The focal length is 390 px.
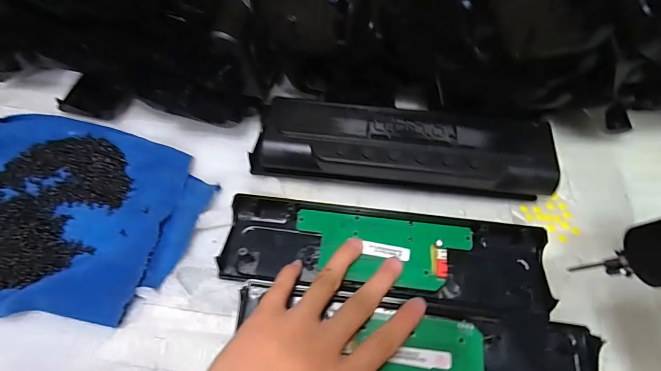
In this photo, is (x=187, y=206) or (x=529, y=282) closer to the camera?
(x=529, y=282)

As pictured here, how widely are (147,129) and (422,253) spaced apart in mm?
274

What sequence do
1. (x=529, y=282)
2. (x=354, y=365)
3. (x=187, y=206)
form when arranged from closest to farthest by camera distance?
1. (x=354, y=365)
2. (x=529, y=282)
3. (x=187, y=206)

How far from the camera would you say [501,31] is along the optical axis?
1.032ft

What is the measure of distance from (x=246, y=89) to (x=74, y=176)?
172 millimetres

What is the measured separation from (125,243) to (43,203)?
8.9 cm

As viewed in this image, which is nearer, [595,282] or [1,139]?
[595,282]

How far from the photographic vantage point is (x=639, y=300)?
0.291m

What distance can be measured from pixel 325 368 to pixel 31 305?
0.223 metres

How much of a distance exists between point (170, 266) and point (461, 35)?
0.305m

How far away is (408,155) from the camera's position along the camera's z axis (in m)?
0.318

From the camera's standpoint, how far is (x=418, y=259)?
29.9 cm

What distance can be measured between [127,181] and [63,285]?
95mm

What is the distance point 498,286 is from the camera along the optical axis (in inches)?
11.73

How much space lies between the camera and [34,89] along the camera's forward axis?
0.403 meters

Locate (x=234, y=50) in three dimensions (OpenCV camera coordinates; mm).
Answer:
(-74, -104, 297)

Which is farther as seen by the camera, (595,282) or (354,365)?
(595,282)

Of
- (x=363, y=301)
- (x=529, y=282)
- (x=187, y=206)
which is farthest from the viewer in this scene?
(x=187, y=206)

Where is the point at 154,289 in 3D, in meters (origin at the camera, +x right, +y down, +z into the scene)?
(-0.134, 0.079, 0.294)

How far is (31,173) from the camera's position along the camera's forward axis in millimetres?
344

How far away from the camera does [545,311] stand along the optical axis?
0.929 feet

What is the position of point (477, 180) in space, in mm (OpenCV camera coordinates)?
(122, -4, 322)

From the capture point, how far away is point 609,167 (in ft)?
1.149
